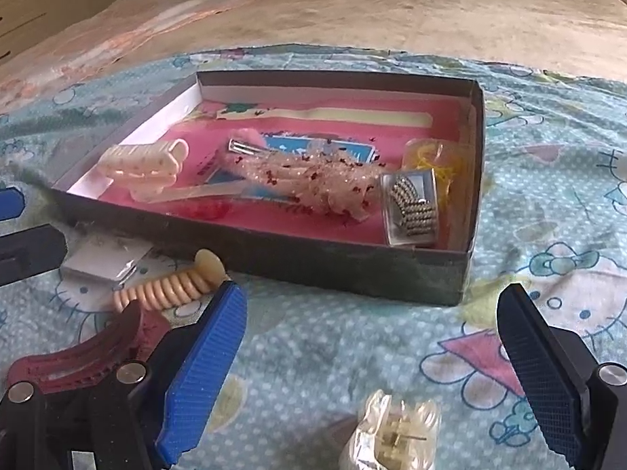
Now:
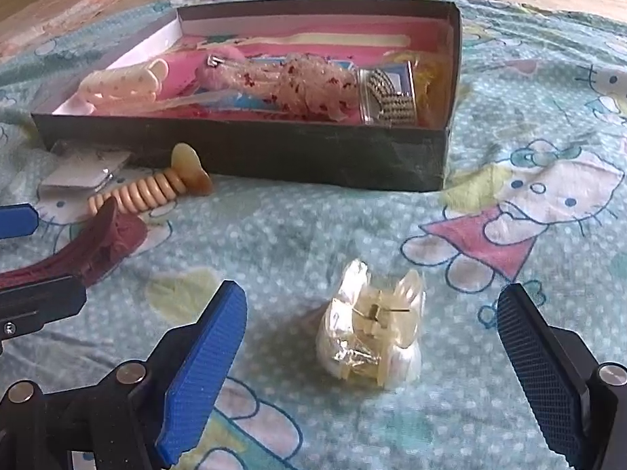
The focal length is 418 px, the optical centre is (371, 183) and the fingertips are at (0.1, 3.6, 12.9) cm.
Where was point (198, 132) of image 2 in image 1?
[220, 232]
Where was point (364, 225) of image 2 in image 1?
[385, 342]
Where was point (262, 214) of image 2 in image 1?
[287, 327]
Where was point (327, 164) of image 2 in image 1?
[349, 275]
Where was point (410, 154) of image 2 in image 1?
[431, 273]
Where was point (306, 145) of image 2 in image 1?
[329, 259]
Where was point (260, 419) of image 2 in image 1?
out of view
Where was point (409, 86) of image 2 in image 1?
[432, 192]
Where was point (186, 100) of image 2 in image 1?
[208, 189]
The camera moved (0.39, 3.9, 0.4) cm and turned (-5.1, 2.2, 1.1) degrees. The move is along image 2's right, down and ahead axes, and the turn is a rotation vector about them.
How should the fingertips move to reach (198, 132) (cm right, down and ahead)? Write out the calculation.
Same point in image 1: (220, 232)
Lens distortion: too large to triangulate
Depth by eye ~ 20.9 cm
Right of the camera ~ -9.2 cm
Down from the camera ~ -2.7 cm
From the fingertips = (right, down, depth) - fingertips = (-9.2, -2.7, 20.9) - (0.1, 3.6, 12.9) = (-9.3, -6.3, 8.0) cm
Between the fingers? no
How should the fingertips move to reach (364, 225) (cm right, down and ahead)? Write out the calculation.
Same point in image 1: (385, 342)
Lens distortion: too large to triangulate
Depth by eye ~ 18.9 cm
Right of the camera = (x - centre x) * depth / focal length = (364 - 371) * 18.9 / 418 = -0.3 cm
Down from the camera = (y - centre y) * depth / focal length = (225 - 183) * 18.9 / 418 = 1.9 cm
From the fingertips = (right, down, depth) - fingertips = (-0.3, 1.9, 18.9) - (0.1, 3.6, 12.9) = (-0.4, -1.7, 6.0) cm
Between the fingers? no
